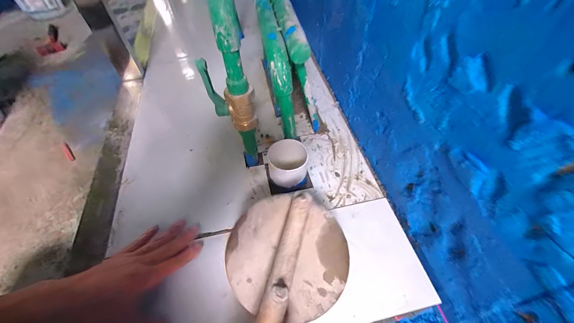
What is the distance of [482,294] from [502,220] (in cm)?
10.7

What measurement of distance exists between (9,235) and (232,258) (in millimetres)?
820

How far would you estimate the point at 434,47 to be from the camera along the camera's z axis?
303 mm

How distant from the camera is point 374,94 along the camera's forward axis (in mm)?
465

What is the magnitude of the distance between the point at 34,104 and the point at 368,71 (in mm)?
1348

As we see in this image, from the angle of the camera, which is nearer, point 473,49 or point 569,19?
point 569,19

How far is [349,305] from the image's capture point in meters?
0.370

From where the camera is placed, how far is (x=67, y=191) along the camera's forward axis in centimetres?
80.1

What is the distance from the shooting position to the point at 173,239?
413 mm

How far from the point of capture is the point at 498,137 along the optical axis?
0.801 ft

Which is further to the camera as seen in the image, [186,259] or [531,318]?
[186,259]

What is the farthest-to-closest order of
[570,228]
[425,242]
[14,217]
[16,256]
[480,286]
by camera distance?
[14,217] → [16,256] → [425,242] → [480,286] → [570,228]

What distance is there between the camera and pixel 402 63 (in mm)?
369

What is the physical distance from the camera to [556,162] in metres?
0.203

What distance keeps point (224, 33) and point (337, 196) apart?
33.2cm

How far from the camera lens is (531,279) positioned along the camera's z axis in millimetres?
238

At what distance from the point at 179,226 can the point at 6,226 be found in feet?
2.296

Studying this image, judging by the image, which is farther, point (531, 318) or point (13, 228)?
point (13, 228)

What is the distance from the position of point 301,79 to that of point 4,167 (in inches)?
42.14

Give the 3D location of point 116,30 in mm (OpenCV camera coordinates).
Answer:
(-762, -585, 1129)

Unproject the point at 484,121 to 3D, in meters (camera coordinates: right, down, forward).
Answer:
(0.199, -0.040, 0.256)

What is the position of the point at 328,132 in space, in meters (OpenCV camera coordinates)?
(0.096, -0.069, 0.591)

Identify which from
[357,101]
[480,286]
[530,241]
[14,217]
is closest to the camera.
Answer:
[530,241]
